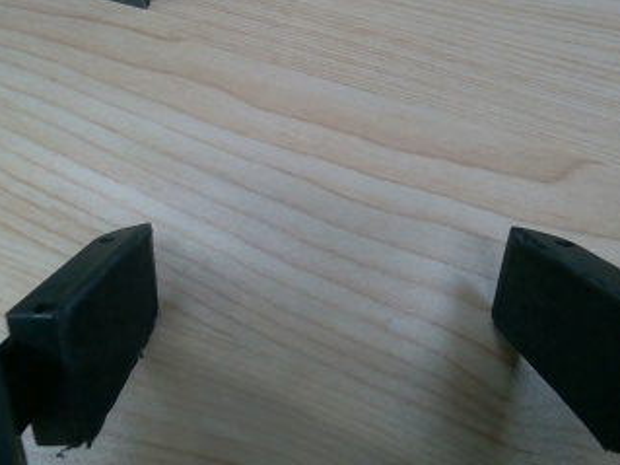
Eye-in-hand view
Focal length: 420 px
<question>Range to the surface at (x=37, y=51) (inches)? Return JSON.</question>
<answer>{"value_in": 5.4}</answer>
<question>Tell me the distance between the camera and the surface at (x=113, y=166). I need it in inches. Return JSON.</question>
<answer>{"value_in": 4.7}</answer>
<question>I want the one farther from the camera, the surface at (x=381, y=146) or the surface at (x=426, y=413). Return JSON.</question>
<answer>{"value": "surface at (x=381, y=146)"}</answer>
